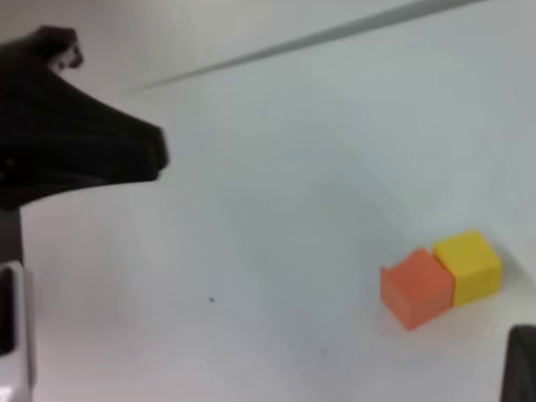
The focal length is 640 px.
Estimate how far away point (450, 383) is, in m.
0.40
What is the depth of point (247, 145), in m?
0.58
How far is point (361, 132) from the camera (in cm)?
58.4
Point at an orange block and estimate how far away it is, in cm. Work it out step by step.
Position in the image: (417, 287)
Opposite edges: (385, 304), (448, 271)
Apparent span = sqrt((448 - 385)^2 + (304 - 271)^2) = 71 px
Physical span: about 4.8 cm
Distance = focal length * physical span / apparent span = 640 * 4.8 / 71 = 43.3 cm
